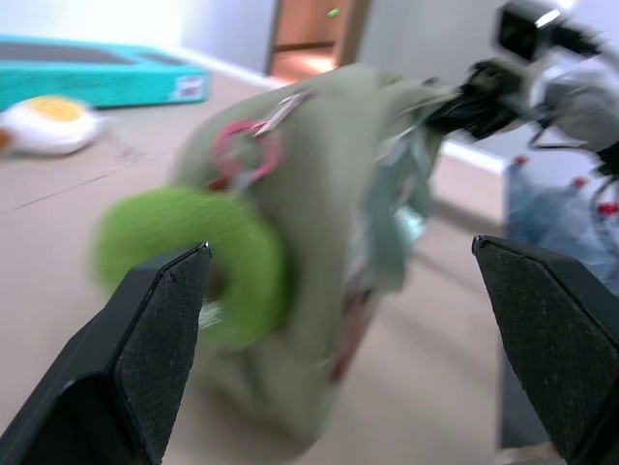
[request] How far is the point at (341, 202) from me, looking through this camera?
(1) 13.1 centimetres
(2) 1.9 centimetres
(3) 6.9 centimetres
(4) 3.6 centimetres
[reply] 1
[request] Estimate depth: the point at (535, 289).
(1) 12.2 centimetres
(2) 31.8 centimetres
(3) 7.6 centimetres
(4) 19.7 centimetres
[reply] 3
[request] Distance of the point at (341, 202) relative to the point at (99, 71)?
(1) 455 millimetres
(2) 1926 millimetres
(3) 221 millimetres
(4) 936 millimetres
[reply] 1
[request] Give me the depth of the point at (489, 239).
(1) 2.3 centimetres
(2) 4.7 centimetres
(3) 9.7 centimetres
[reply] 3
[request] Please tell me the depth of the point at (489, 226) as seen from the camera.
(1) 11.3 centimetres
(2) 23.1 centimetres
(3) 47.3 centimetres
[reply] 3
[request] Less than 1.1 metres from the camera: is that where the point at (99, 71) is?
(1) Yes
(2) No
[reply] 1
